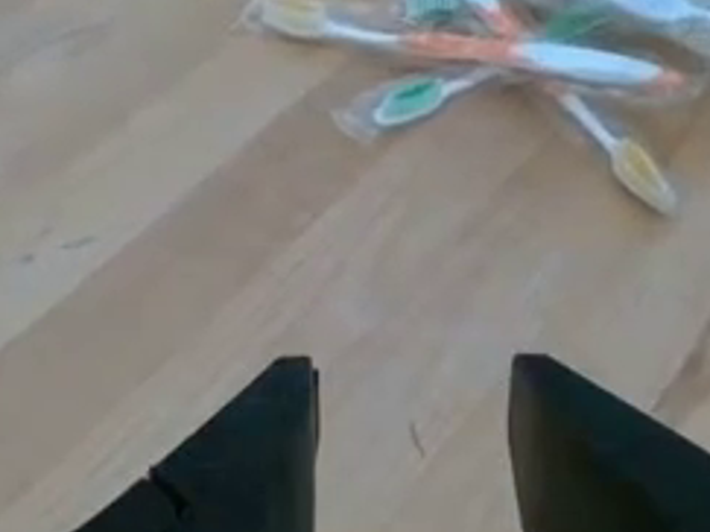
Which one's nearer, the surface at (457, 282) or the surface at (641, 422)?
The surface at (641, 422), by the look of it.
Checking: how far is the surface at (360, 188) from my camera right now? (Unit: millimeters) No need to be exact.
That's 376 mm.
Find the depth of the surface at (568, 39). (Unit: millimeters) No need to be exact.
The camera is 396 mm from the surface at (568, 39).
The surface at (670, 13) is less than 600 mm from camera, true? (yes/no)
Yes
depth from camera for the surface at (392, 194)
(Unit: millimeters) No need to be exact.
The surface at (392, 194) sits about 374 mm away.
The surface at (232, 378) — depth? (Unit: millimeters) No need to be exact.
About 324 mm from the camera.
